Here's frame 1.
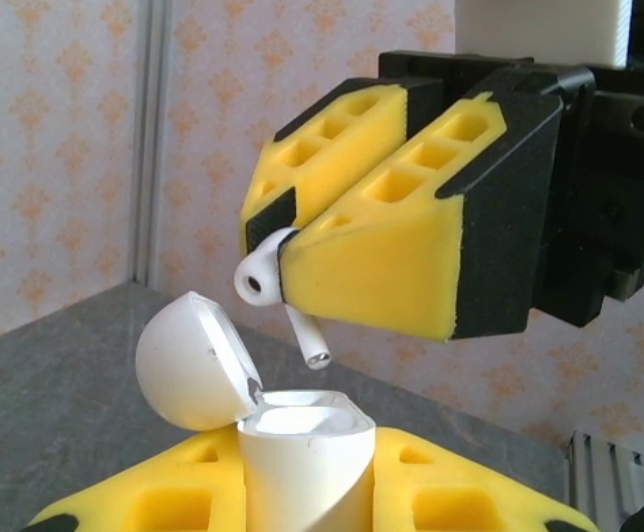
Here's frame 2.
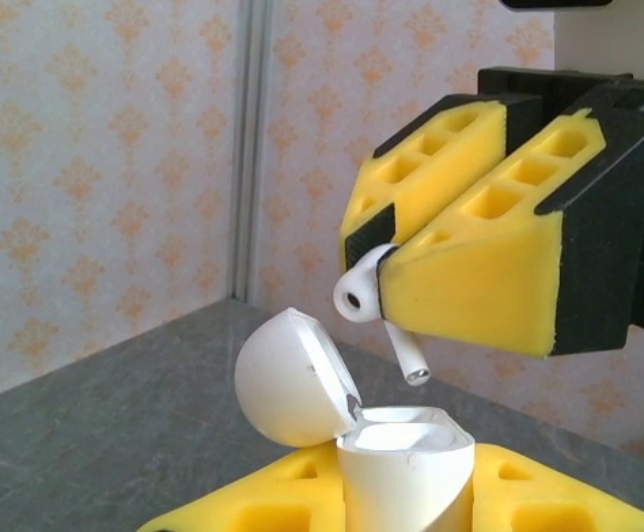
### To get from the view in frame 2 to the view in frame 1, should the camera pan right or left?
Right.

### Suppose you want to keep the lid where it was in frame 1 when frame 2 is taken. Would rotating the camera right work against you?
No.

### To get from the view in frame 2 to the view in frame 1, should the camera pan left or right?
Right.

